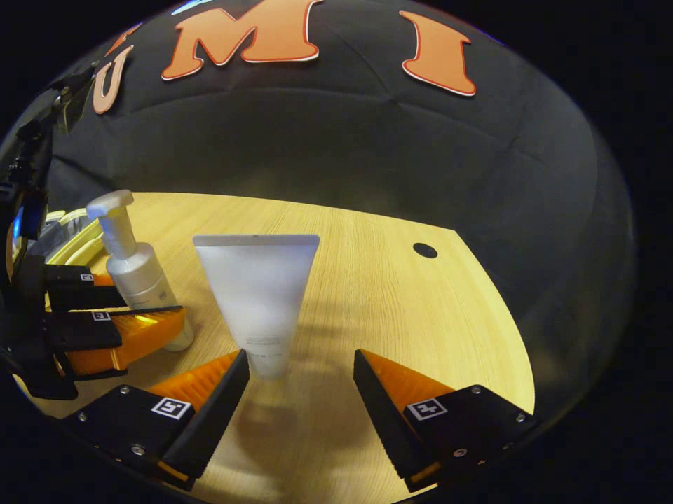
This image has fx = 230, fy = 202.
pixel (230, 392) or pixel (201, 125) nearer camera: pixel (230, 392)
pixel (440, 309) or pixel (371, 264) nearer camera: pixel (440, 309)
pixel (441, 405) or pixel (202, 320) nearer camera: pixel (441, 405)
